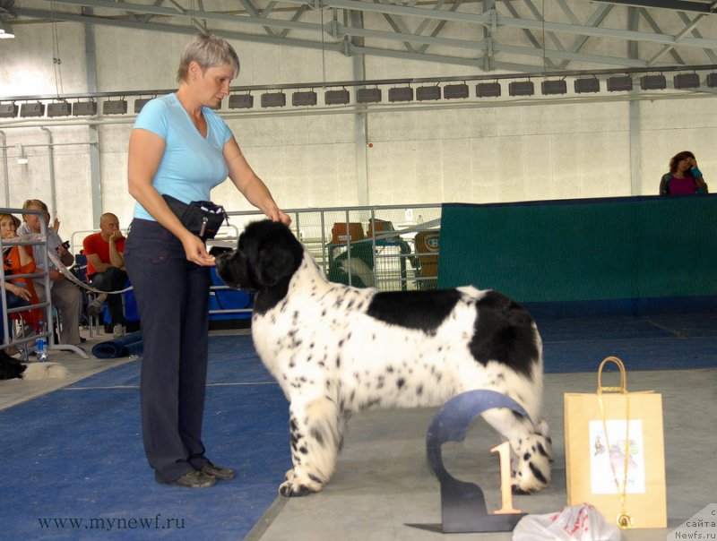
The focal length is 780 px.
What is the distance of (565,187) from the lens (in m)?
19.7

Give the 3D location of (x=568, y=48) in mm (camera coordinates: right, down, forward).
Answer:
(5156, -5442, 19156)

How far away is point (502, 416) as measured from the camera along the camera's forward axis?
10.00 ft

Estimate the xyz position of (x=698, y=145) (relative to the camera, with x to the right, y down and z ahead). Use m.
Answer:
(8.38, -3.08, 19.23)

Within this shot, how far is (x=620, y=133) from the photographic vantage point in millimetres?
19547

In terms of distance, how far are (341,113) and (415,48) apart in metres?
2.46

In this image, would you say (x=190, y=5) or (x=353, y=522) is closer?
(x=353, y=522)

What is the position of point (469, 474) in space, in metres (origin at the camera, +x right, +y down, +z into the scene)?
(0.49, 0.91, 3.47)

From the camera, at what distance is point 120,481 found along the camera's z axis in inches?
141

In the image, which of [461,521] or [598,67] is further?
[598,67]

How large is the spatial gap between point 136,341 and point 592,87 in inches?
493

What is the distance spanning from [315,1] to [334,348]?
13946 mm

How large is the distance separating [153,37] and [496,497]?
19302mm

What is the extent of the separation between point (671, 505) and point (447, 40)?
1655 centimetres

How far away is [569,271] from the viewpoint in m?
9.23

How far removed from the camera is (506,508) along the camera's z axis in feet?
9.01

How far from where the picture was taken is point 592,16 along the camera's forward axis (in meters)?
17.1

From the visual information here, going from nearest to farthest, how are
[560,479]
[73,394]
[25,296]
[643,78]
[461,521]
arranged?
[461,521] < [560,479] < [73,394] < [25,296] < [643,78]

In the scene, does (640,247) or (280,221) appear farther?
(640,247)

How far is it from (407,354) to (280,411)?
204 cm

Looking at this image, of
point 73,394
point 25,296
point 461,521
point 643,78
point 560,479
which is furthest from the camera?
point 643,78

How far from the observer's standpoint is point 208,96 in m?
3.31

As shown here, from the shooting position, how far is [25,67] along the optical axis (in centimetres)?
2056
